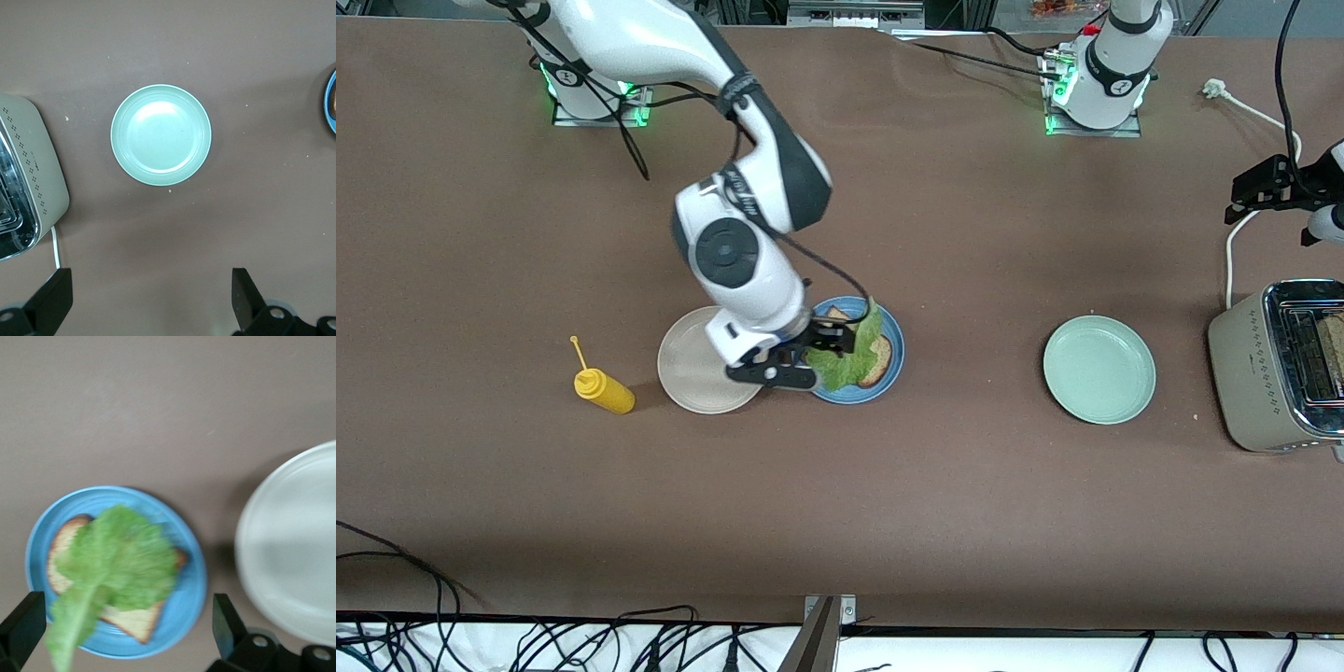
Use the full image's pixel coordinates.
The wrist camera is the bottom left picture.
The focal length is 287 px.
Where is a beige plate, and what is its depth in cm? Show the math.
Pixel: (315, 540)
Edge pixels: (310, 449), (310, 640)
Span in pixels = 640 - 449 = 191 px
Actual span ≈ 18.6 cm
Depth = focal length × actual span / span in pixels = 287 × 18.6 / 191 = 27.9 cm
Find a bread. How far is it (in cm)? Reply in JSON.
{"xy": [128, 617], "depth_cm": 30.7}
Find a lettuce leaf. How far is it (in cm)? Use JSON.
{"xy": [112, 573], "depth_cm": 27.6}
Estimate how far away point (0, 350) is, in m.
0.310
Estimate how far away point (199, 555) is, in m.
0.299
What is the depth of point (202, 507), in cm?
29.6
